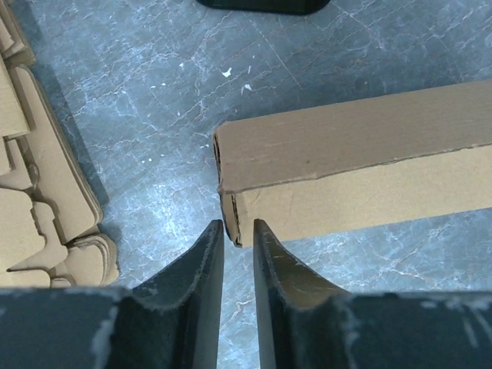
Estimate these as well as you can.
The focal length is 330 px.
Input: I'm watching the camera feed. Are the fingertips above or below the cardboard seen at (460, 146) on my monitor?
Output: Below.
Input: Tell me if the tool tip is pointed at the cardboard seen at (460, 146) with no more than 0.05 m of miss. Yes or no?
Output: No.
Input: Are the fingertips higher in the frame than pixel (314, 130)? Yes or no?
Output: No.
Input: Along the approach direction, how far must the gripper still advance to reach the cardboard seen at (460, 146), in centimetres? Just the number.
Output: 3.0
